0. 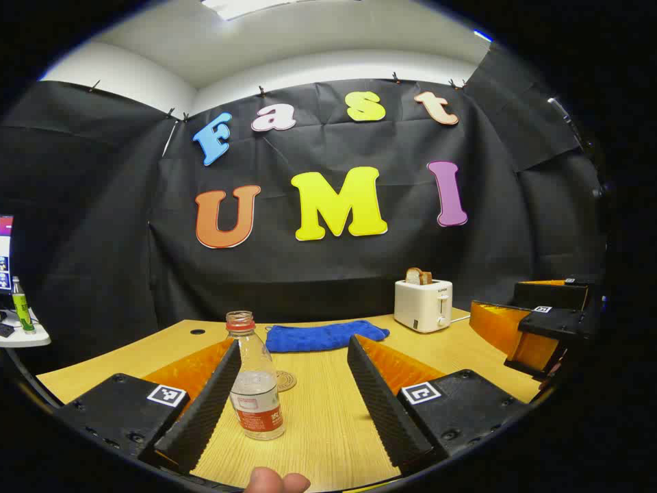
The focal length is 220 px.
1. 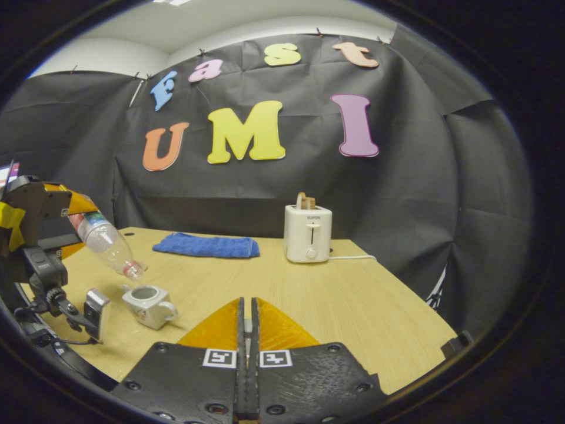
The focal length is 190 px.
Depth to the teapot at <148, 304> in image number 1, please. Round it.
17 centimeters
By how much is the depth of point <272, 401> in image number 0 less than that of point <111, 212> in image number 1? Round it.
64 centimeters
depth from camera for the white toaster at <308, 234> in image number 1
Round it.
49 centimeters
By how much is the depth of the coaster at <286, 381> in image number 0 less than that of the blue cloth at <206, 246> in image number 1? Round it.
25 centimeters
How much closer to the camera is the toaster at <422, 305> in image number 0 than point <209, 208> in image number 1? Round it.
25 centimeters
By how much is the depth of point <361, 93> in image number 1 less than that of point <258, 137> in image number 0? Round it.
27 centimeters
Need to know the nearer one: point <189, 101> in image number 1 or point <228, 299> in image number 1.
point <228, 299> in image number 1
